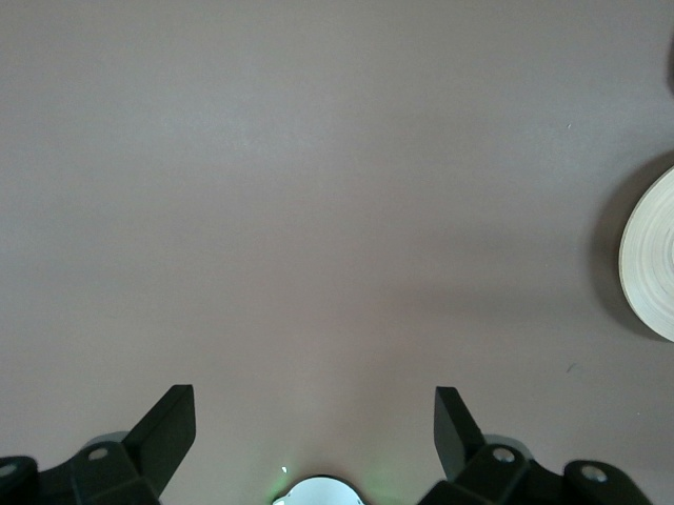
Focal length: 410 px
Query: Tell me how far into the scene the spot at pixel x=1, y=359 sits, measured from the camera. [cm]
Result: approx. 72.4 centimetres
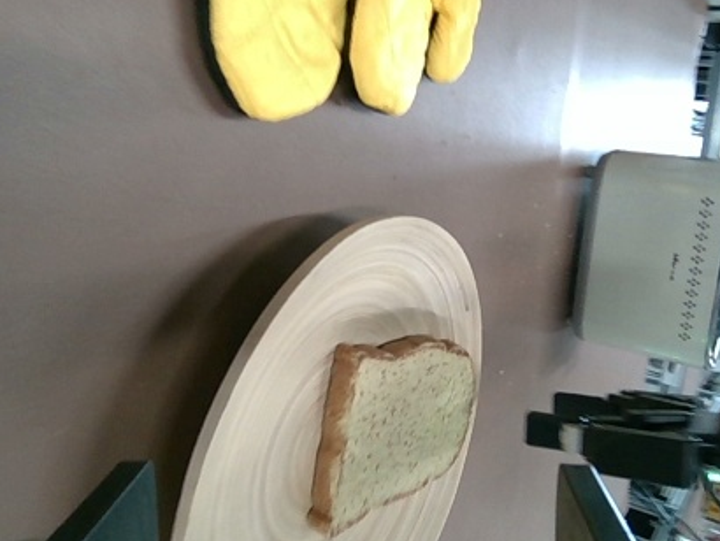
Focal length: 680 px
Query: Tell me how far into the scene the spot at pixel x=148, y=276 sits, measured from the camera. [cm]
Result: approx. 30.7 centimetres
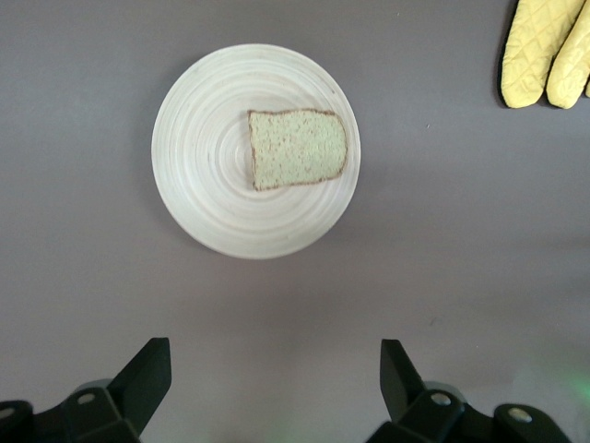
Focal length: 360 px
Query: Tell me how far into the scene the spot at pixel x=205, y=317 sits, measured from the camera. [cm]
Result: approx. 58.9 centimetres
